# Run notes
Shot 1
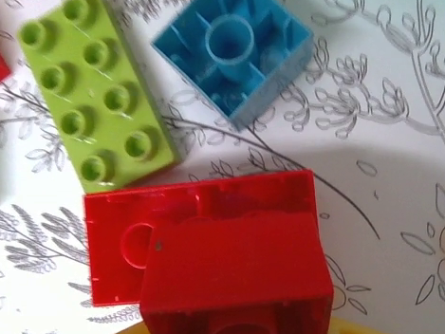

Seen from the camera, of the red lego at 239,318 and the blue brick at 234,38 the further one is the blue brick.
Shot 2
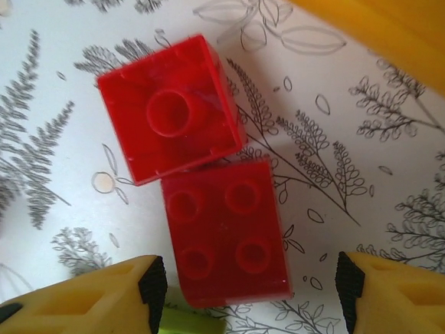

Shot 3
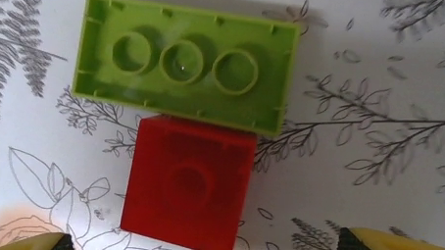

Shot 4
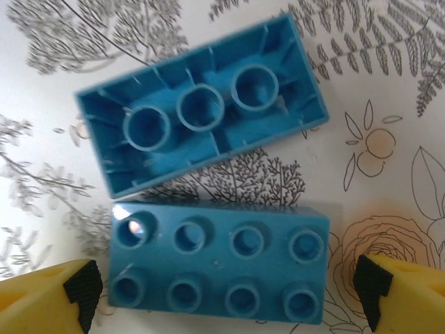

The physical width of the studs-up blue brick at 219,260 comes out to 0.03 m.
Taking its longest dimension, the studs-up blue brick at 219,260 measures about 0.06 m.
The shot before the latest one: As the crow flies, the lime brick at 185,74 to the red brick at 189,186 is 0.03 m.
